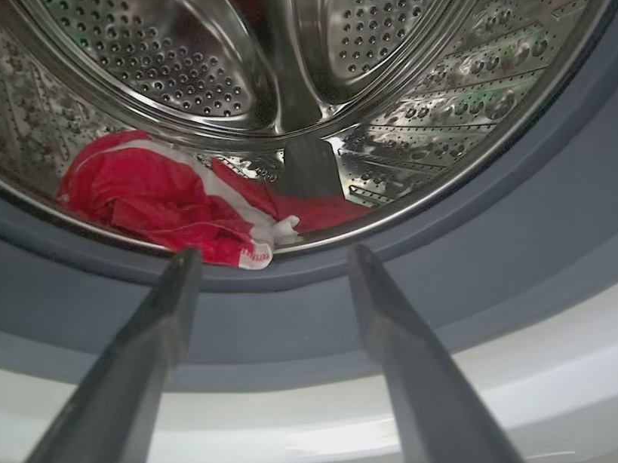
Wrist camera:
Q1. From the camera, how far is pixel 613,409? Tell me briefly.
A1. The depth of pixel 613,409 is 19.7 cm.

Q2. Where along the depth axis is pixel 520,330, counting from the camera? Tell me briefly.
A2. The camera sees pixel 520,330 at a depth of 17.3 cm.

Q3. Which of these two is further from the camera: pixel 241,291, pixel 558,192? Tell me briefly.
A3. From the camera's viewpoint, the farther of pixel 241,291 and pixel 558,192 is pixel 241,291.

